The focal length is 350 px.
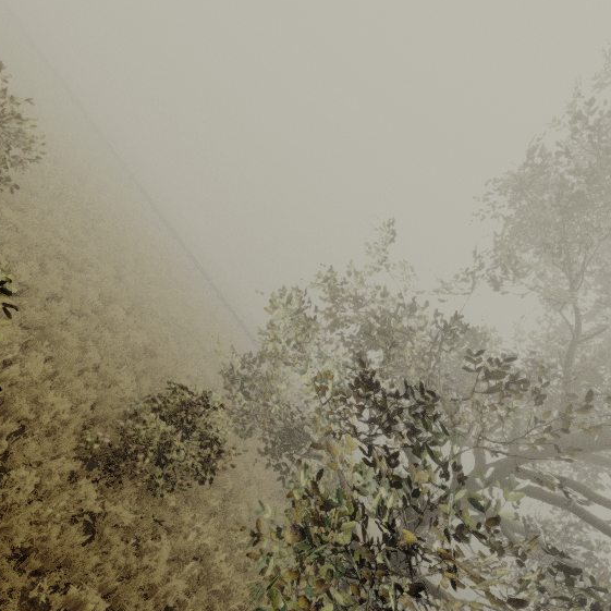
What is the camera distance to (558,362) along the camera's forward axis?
11.3 meters

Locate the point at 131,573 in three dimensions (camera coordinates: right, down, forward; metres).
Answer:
(-3.03, 4.64, 5.96)

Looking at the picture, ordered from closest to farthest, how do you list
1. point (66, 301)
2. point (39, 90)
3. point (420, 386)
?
point (420, 386)
point (66, 301)
point (39, 90)

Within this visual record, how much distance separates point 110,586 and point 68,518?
4.22 feet

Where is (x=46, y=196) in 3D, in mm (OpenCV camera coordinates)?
(-9351, -3919, 12325)

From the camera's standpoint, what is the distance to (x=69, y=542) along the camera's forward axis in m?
5.15

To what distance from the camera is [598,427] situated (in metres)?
5.15

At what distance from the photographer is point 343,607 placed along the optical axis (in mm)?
4014

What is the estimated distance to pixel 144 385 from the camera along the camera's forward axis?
10.2 m

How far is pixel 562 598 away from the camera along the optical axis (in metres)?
4.95

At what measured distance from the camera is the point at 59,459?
6.19m

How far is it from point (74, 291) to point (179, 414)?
20.3ft

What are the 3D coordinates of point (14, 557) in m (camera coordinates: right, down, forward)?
(-4.17, 3.60, 4.89)

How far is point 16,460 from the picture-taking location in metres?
5.61

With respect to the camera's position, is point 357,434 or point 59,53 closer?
point 357,434

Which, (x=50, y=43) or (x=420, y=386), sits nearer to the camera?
(x=420, y=386)

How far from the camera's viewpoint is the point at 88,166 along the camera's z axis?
2133 centimetres

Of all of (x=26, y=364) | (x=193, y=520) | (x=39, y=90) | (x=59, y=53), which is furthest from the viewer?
(x=59, y=53)

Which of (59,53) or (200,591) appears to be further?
(59,53)

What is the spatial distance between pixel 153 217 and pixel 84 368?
2427 centimetres

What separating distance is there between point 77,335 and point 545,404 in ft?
47.4
